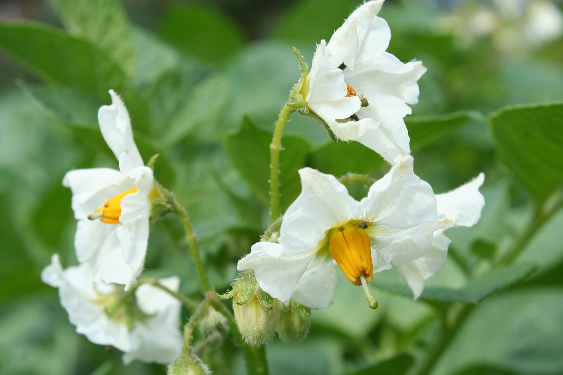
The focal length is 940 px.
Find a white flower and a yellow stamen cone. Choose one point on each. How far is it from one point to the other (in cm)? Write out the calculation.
White flower: pixel (358, 234), depth: about 11.3 cm
Yellow stamen cone: pixel (352, 254), depth: about 11.3 cm
Gap in the image plane: about 0.2 cm
Depth gap = 11.3 - 11.3 = 0.0 cm
Distance = sqrt(gap in the image plane^2 + depth gap^2) = sqrt(0.2^2 + 0.0^2) = 0.2 cm
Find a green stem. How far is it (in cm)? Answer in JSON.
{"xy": [468, 308], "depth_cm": 14.5}
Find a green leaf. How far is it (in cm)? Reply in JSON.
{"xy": [471, 287], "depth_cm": 13.3}
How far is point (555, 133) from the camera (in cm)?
13.9
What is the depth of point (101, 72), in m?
0.17
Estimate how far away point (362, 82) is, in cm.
12.2
